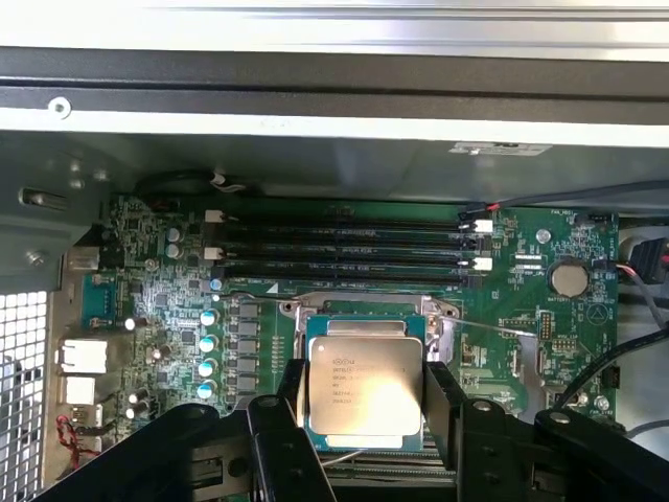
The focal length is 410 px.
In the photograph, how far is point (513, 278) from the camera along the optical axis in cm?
24.0

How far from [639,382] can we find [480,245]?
139 millimetres

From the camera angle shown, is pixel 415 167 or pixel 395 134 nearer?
pixel 395 134

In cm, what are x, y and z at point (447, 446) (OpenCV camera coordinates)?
(3.1, 5.2, 11.1)

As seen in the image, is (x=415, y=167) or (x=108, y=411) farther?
(x=108, y=411)

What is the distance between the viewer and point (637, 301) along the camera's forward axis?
257 mm

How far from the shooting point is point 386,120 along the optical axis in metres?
0.09

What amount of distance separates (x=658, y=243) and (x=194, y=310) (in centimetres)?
25.6

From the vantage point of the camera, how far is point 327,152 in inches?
5.89

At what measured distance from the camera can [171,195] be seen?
245 millimetres

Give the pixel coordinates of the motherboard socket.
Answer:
(366, 314)

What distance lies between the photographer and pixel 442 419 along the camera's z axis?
11.8cm

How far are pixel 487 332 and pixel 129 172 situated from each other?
0.681 feet

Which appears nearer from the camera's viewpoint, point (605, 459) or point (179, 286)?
point (605, 459)

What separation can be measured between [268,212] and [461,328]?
0.436 ft

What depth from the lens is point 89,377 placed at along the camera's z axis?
0.712ft

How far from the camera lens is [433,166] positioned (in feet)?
0.54

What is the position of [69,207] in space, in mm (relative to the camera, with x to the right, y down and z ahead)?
(-117, -21, 180)
